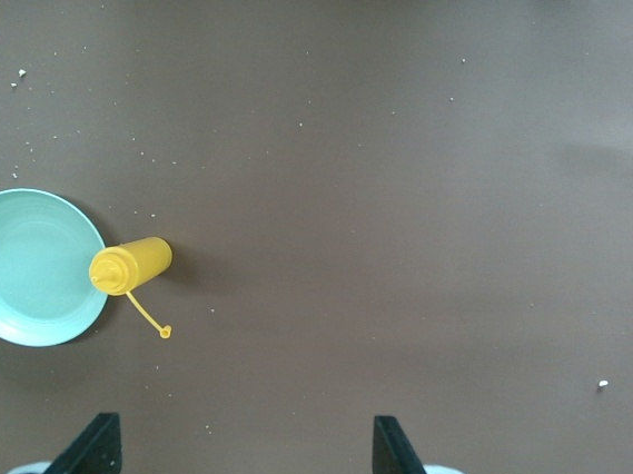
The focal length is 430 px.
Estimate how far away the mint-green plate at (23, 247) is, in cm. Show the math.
Real span ≈ 19.6 cm
Opposite edges: (24, 190), (31, 345)
Apparent span = √((31 − 24)² + (345 − 190)²) = 155 px
Distance = focal length × real span / apparent span = 430 × 19.6 / 155 = 54.4 cm
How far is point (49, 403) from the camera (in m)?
0.586
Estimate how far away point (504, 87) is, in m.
0.521
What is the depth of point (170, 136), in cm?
52.7
